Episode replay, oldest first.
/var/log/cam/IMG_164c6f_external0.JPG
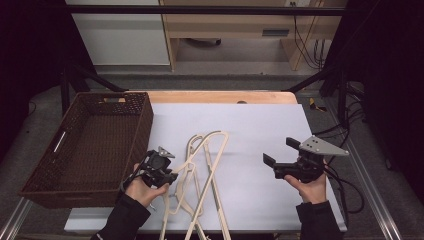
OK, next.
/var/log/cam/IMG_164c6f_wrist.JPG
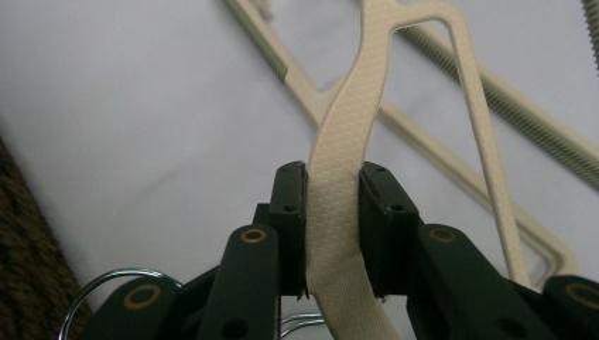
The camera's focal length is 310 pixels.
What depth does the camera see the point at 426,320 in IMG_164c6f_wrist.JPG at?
Around 2.5 in.

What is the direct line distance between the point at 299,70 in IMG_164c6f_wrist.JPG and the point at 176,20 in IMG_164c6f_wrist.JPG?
Around 3.3 in.

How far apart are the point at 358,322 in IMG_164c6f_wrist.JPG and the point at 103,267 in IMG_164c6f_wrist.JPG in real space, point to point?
Around 5.3 in.

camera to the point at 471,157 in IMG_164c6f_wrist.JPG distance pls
Around 6.8 in.

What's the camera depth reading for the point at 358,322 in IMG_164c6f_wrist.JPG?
Around 3.4 in.

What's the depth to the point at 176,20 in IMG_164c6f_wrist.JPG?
Around 7.3 in.

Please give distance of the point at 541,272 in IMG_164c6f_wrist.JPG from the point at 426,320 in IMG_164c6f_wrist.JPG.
Around 5.5 in.

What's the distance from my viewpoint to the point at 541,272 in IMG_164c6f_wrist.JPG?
Around 6.3 in.

